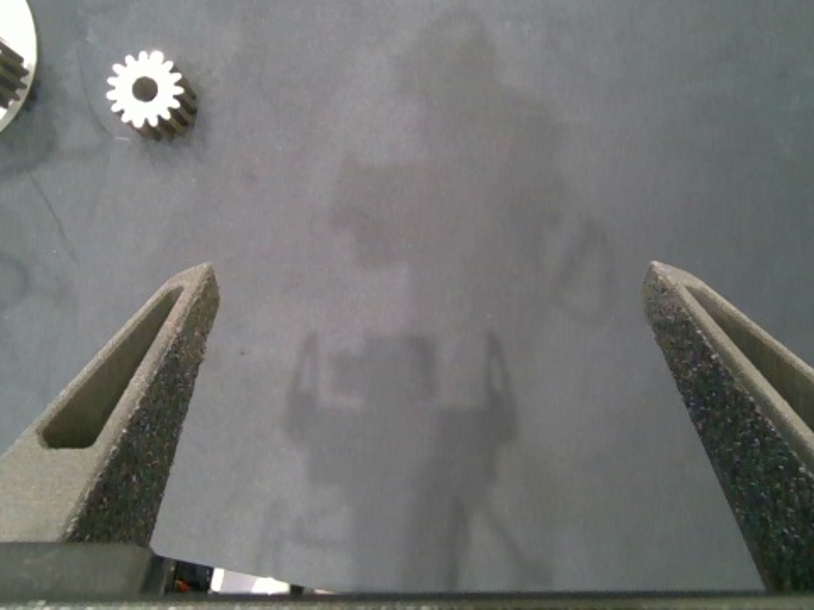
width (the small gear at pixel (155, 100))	41 mm.
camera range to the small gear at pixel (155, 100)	301 mm.
